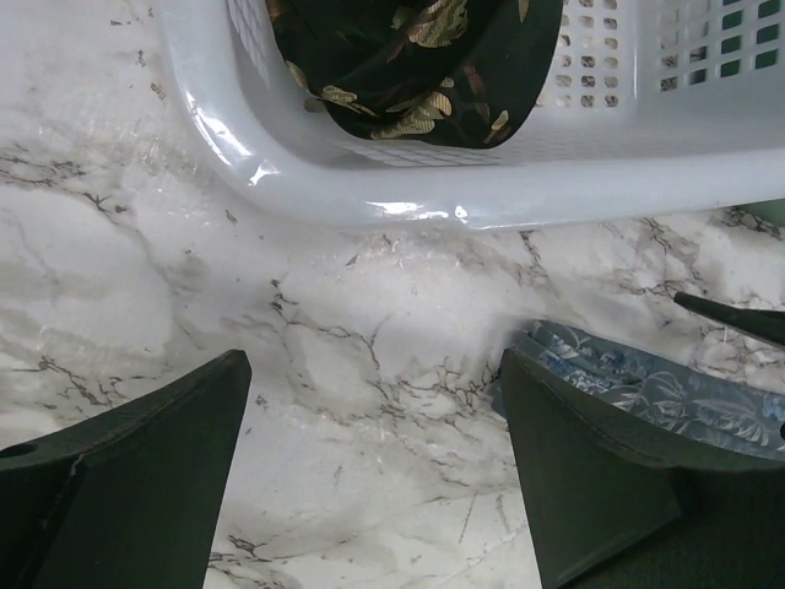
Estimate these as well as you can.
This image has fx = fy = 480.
Relative position in the image: is the white basket at (658,117) right or left of the fabric at (439,73)?
A) right
B) left
A) right
In terms of distance from the camera, is the white basket at (658,117) closer or farther than the fabric at (439,73)?
A) closer
B) farther
B) farther
